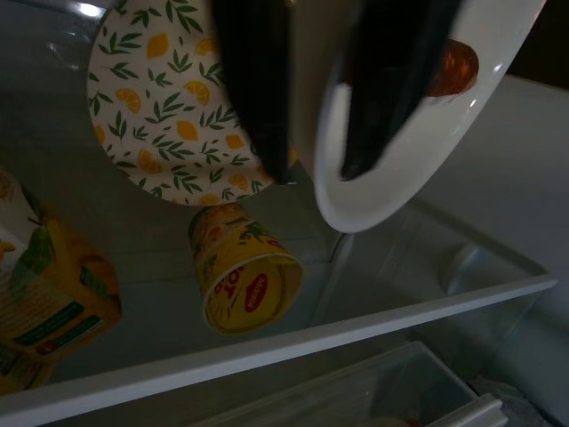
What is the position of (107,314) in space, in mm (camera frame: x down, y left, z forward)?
(51, 97, 190)

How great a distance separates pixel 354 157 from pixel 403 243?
0.213 metres

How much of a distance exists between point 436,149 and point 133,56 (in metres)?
0.154

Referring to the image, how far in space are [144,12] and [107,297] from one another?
0.145 meters

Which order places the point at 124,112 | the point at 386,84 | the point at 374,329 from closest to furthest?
the point at 386,84
the point at 374,329
the point at 124,112

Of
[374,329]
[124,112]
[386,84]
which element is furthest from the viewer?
[124,112]

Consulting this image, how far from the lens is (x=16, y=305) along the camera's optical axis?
158 mm

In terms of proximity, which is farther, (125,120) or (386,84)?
(125,120)

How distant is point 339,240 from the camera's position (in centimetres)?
32.9

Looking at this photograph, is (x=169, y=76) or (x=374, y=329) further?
(x=169, y=76)

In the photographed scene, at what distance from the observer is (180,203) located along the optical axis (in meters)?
0.223

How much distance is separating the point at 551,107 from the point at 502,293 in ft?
0.358

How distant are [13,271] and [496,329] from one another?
25.8 centimetres

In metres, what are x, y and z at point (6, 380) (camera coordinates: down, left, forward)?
(0.082, 0.144, 0.180)

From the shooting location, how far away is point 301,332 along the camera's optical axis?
11.7 centimetres

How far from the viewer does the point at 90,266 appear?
189 millimetres

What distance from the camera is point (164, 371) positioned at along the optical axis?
89mm

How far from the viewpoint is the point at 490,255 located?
0.219m

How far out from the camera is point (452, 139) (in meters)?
0.173

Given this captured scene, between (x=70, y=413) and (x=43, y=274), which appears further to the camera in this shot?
(x=43, y=274)

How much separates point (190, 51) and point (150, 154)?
60 millimetres

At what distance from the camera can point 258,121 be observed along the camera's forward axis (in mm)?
67

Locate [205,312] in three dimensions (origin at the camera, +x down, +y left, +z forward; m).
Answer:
(0.051, 0.044, 0.193)
